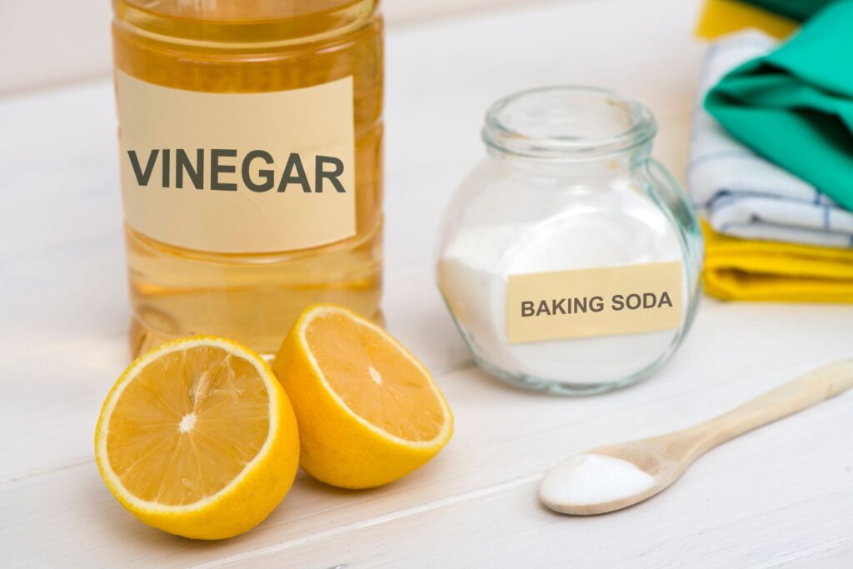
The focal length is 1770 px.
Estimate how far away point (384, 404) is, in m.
0.580
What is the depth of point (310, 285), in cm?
64.4
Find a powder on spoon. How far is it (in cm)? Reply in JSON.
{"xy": [592, 482], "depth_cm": 57.9}
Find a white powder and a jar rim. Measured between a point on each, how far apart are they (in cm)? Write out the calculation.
White powder: pixel (549, 253), depth: about 62.3 cm
Jar rim: pixel (567, 122), depth: about 65.7 cm
Gap in the image plane: about 5.0 cm
Depth gap = 65.7 - 62.3 = 3.4 cm
Straight-line distance = sqrt(gap in the image plane^2 + depth gap^2) = sqrt(5.0^2 + 3.4^2) = 6.0 cm
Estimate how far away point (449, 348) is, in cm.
67.6
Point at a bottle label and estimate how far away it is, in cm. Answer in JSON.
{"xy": [238, 166], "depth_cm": 61.0}
